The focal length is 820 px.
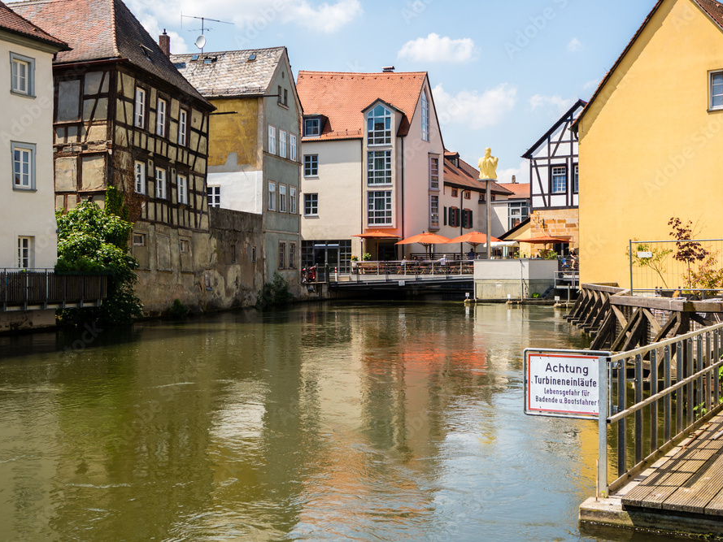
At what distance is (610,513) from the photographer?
6.65 meters

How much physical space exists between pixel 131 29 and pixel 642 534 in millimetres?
31941

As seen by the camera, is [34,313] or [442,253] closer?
[34,313]

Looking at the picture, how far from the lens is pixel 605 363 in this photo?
662 cm

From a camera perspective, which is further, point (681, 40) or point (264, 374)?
point (681, 40)

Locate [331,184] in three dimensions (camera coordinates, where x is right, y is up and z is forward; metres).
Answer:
(-2.12, 6.14, 57.95)

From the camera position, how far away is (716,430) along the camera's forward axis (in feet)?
29.7

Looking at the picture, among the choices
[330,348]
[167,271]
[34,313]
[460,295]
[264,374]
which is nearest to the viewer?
[264,374]

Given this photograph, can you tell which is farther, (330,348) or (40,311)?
(40,311)

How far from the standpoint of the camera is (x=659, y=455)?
8.08 m

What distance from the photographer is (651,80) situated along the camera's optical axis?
25.4 metres

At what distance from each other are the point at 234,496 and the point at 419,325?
22800 millimetres

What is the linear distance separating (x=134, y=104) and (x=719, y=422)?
2701 centimetres

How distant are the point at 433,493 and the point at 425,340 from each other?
54.4 feet

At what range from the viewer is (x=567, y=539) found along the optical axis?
6.72 meters

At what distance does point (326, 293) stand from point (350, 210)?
8.73 meters

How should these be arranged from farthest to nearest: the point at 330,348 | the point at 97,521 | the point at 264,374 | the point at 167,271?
the point at 167,271 > the point at 330,348 > the point at 264,374 > the point at 97,521

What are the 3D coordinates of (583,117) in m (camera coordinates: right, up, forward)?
(7.51, 5.20, 27.77)

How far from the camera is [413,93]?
60050mm

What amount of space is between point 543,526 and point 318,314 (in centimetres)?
2986

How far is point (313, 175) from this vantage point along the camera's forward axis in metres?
58.2

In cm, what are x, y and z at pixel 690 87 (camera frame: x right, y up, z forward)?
(983, 549, 2450)

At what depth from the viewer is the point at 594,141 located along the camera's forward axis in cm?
2722
